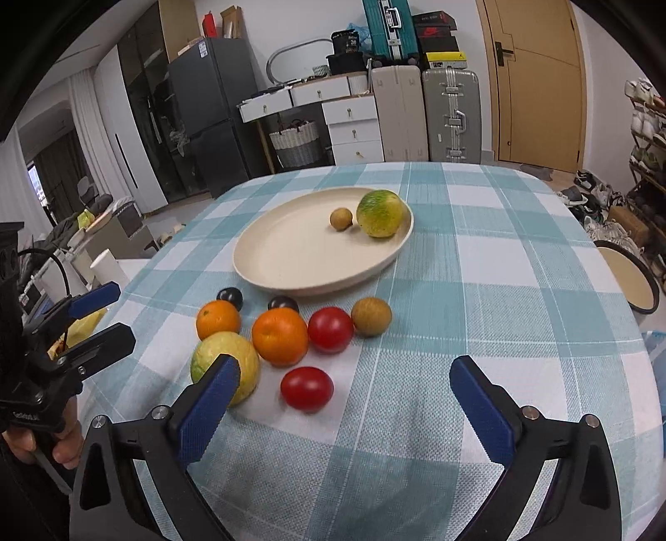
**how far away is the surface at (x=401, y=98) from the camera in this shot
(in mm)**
The surface at (x=401, y=98) sits about 1386 millimeters away.

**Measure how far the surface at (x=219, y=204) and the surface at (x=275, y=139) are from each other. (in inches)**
Somewhere around 65 inches.

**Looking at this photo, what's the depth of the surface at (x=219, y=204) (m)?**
Somewhere near 0.54 meters.

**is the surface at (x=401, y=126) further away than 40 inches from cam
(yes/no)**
yes

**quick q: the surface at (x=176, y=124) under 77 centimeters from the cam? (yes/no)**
no

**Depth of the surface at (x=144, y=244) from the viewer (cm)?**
I'd estimate 147 centimeters.

